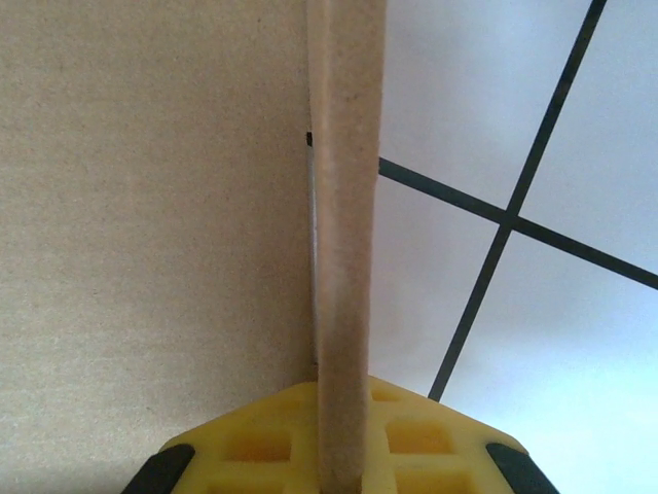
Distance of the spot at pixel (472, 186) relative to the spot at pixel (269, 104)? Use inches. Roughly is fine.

Estimated: 2 in.

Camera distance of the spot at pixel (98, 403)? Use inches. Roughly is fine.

Close to 4 in.

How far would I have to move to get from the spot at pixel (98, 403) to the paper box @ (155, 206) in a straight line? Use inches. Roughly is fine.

roughly 2 in

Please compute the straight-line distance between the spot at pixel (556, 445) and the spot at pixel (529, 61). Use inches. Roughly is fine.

I get 4 in.

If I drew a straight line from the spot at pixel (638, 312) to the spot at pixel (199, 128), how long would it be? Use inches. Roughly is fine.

Estimated: 5 in.

